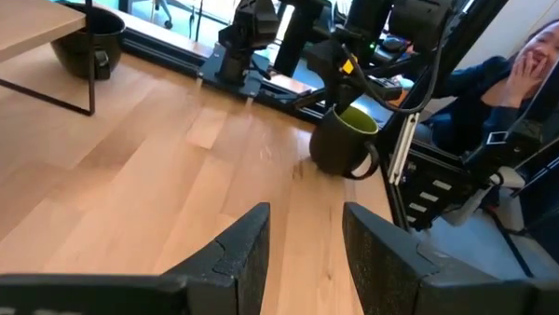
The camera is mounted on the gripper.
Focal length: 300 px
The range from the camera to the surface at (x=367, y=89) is 44 centimetres.
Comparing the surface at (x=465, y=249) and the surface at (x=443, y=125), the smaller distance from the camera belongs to the surface at (x=443, y=125).
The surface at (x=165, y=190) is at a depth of 39 centimetres.
